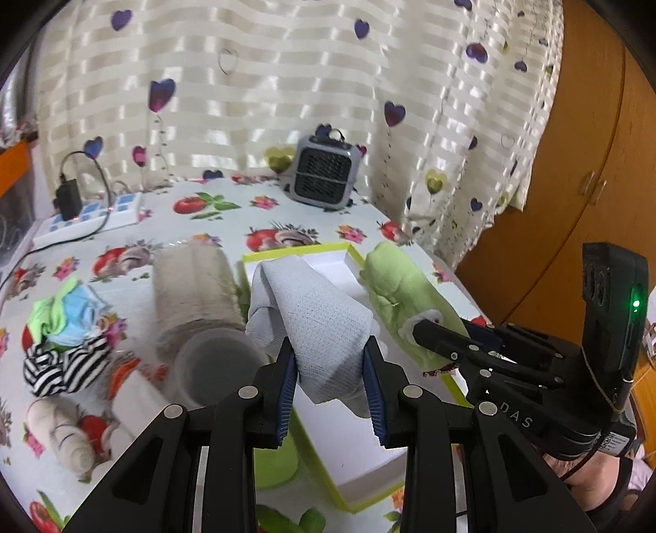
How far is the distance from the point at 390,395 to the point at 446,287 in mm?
342

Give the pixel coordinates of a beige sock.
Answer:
[62, 435]

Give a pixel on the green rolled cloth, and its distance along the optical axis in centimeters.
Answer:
(404, 295), 17.6 centimeters

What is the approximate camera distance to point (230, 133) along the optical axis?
1.376ft

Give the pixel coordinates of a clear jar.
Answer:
(217, 365)

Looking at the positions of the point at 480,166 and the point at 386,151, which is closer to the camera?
the point at 386,151

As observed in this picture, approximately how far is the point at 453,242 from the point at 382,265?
0.867 meters

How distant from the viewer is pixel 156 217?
0.356 metres

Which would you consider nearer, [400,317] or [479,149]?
[400,317]

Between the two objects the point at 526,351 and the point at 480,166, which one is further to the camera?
the point at 480,166

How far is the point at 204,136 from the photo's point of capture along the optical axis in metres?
0.397

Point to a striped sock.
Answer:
(62, 369)

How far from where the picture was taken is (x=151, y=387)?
0.505 feet

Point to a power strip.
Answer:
(86, 217)

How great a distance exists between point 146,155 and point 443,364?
58.3 cm

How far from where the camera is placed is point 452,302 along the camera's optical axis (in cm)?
35.2

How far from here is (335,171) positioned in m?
0.425

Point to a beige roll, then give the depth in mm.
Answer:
(193, 283), 195 mm

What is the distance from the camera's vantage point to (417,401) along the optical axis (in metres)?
0.072

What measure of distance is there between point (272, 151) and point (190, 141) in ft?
0.599

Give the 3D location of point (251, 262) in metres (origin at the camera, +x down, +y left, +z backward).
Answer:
(-0.019, 0.091, -0.293)

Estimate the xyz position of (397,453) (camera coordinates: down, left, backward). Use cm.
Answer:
(16.0, -6.5, -18.5)

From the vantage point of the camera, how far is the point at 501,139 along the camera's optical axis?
0.574 metres
